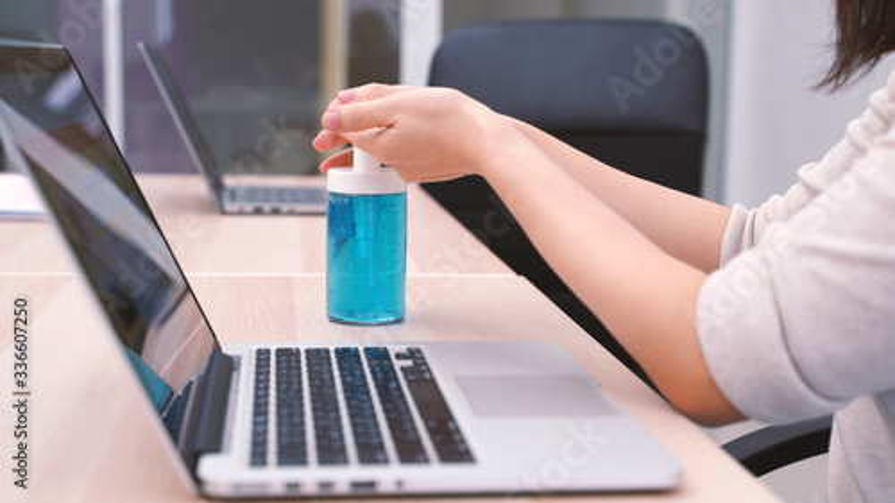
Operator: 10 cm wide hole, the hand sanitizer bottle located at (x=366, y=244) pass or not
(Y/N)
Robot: Y.
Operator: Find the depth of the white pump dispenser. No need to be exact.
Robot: Approx. 99 cm.
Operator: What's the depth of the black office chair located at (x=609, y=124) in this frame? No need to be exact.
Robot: Approx. 180 cm.
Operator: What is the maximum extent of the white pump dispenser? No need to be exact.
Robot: Approx. 5 cm.
